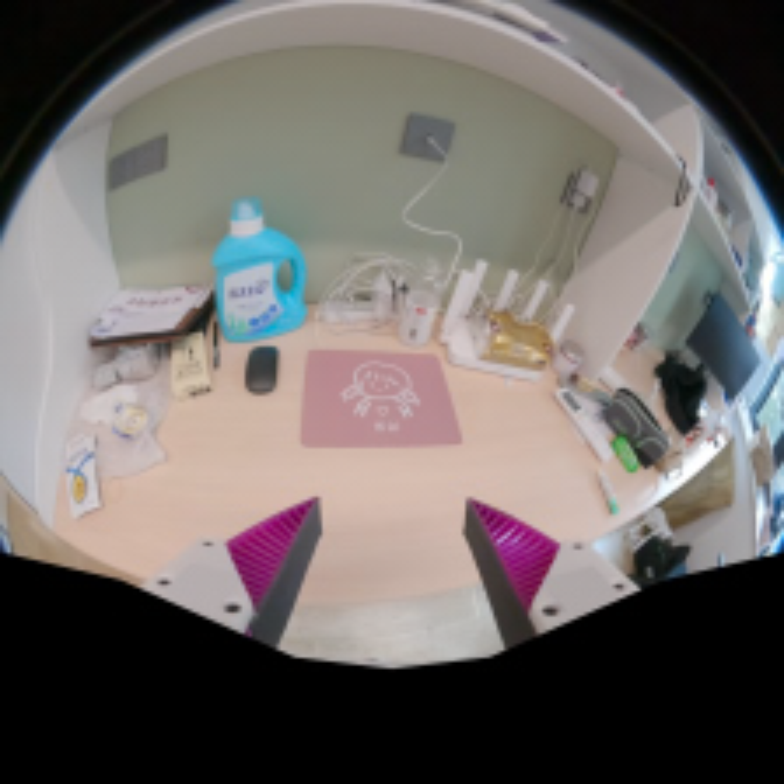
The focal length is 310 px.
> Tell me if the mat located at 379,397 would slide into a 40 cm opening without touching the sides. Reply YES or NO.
YES
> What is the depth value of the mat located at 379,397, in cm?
52.8 cm
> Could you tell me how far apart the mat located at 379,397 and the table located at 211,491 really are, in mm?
316 mm
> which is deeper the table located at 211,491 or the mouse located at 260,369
the mouse
